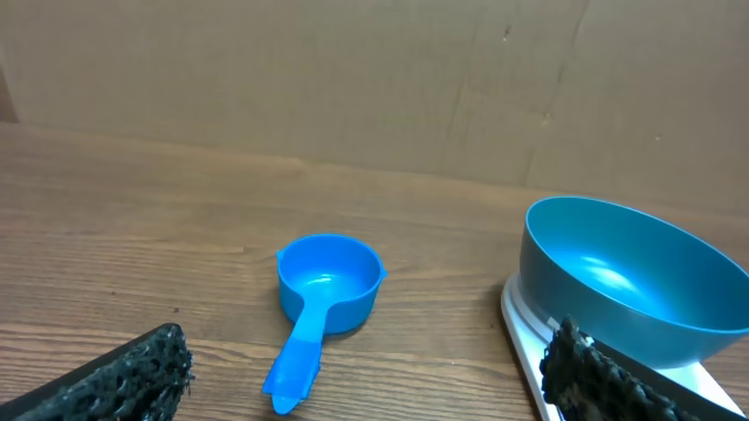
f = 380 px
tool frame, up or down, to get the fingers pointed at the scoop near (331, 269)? Go down.
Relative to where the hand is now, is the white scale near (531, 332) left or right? Should be right.
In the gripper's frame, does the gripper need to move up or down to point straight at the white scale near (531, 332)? It's down.
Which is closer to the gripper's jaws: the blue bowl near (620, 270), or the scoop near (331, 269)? I'd say the scoop.
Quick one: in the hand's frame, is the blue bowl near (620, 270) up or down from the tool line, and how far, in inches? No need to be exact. The gripper should go 6 inches down.
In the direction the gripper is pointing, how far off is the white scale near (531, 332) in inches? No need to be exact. 7 inches along the approach axis.
